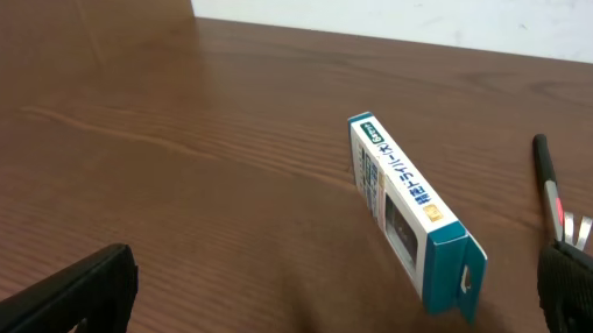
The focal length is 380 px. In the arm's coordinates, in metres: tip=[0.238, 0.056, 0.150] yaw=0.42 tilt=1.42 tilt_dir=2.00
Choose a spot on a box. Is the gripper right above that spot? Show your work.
Box: pixel (437, 249)
Where the gripper would land: below the picture
Offset right in the picture: about 0.048 m
Offset up in the picture: about 0.073 m
Picture right, in the arm's axes = (cos(yaw), sin(yaw)) = (cos(0.42), sin(0.42)) = (0.913, 0.408)
Picture up, in the arm's axes = (-sin(yaw), cos(yaw)) = (-0.408, 0.913)
Move = offset right * picture right + offset up * picture up = 0.048 * (0.913, 0.408) + 0.073 * (-0.408, 0.913) = (0.014, 0.086) m
Goal = tip + move = (0.238, 0.056) + (0.014, 0.086) = (0.252, 0.142) m
Length of the move = sqrt(0.014^2 + 0.086^2) = 0.087 m
Lined up (within 0.02 m)? 0.087 >= 0.02, so no
